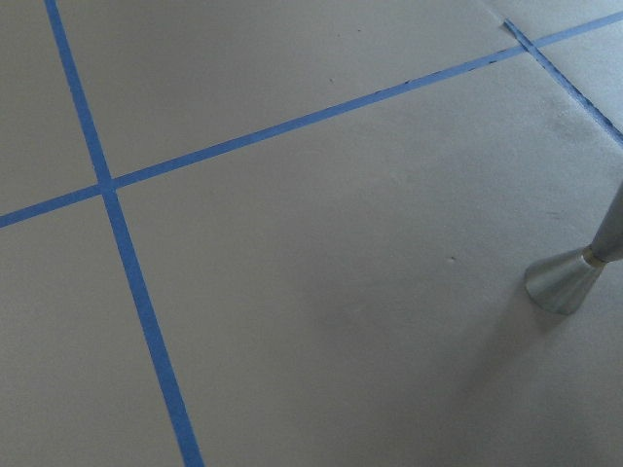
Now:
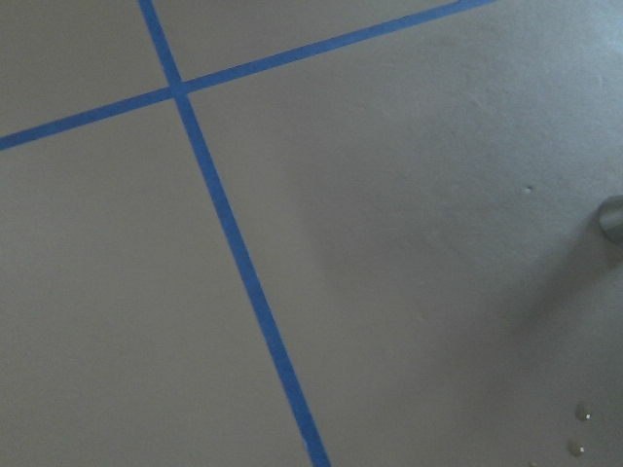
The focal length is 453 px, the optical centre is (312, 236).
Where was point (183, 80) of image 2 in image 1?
[113, 177]
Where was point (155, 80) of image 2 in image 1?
[84, 178]
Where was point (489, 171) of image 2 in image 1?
[411, 245]
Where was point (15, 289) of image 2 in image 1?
out of view
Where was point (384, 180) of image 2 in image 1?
[307, 259]
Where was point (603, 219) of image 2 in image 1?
[530, 284]
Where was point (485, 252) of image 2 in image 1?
[411, 326]
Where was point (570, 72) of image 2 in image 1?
[486, 147]
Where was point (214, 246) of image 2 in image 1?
[132, 336]
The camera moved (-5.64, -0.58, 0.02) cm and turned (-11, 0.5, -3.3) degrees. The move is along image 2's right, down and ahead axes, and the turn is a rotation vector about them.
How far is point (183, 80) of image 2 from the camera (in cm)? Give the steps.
In image 1: (113, 177)
Lens distortion: small
With the camera's turn undone = (113, 177) rotated by (11, -0.5, 3.3) degrees = (105, 72)
Disparity in x = 105 - 183 = -78 px
Pixels from centre = 105 - 312 = -207 px
Depth = (focal length * move right - pixels from centre * move ahead) / disparity = (453 * (-5.64) - (-207) * 0.02) / (-78) = (-2554.92 - (-4.14)) / (-78) = -2550.78 / (-78) = 32.7 cm
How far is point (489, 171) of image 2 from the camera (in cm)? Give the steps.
In image 1: (411, 245)
Lens distortion: small
With the camera's turn undone = (411, 245) rotated by (11, -0.5, 3.3) degrees = (410, 163)
Disparity in x = 410 - 489 = -79 px
Pixels from centre = 410 - 312 = 98 px
Depth = (focal length * move right - pixels from centre * move ahead) / disparity = (453 * (-5.64) - 98 * 0.02) / (-79) = (-2554.92 - 1.96) / (-79) = -2556.88 / (-79) = 32.4 cm
